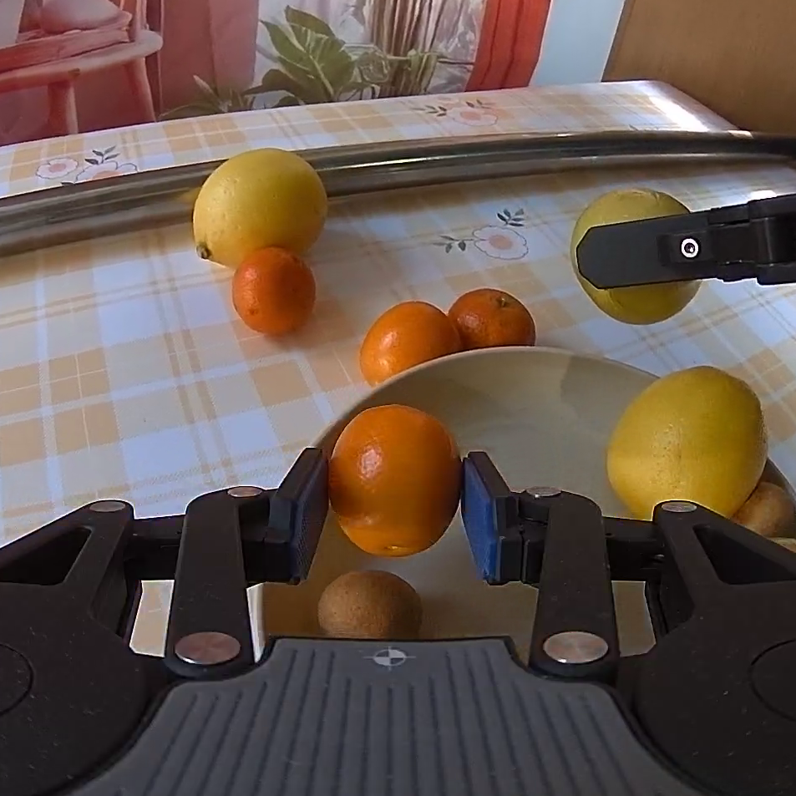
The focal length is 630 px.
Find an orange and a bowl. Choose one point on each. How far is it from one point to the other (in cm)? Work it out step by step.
Orange: pixel (395, 473), depth ≈ 13.8 cm
Bowl: pixel (539, 408), depth ≈ 23.3 cm
Offset across the image ≈ 5.5 cm
Depth offset = 23.3 − 13.8 = 9.5 cm
Straight-line distance = √(offset across the image² + depth offset²) = √(5.5² + 9.5²) = 11.0 cm
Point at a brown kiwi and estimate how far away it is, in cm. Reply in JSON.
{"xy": [367, 605], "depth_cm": 15.4}
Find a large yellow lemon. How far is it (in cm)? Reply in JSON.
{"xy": [692, 438], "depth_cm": 17.9}
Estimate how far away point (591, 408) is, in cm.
23.3
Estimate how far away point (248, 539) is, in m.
0.100
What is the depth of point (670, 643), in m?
0.057
